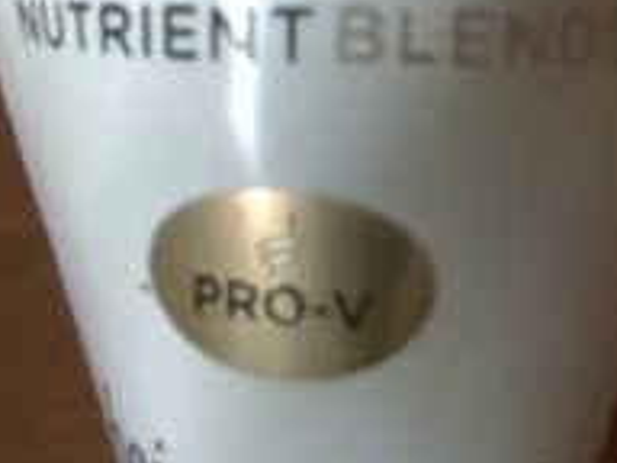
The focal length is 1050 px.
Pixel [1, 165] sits 10.9 in from the camera.
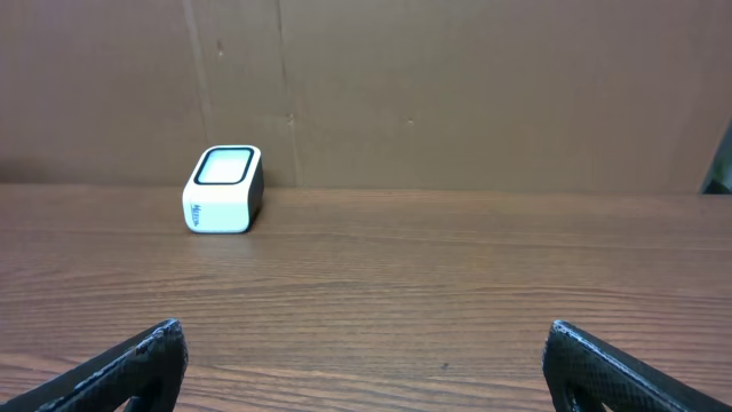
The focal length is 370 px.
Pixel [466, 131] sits 23.2 in from the camera.
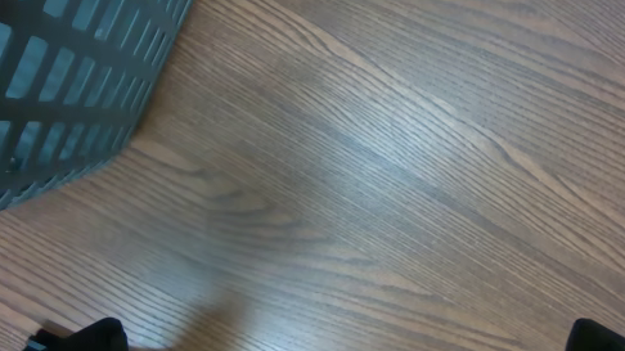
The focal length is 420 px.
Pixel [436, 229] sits 15.7 in from the camera.
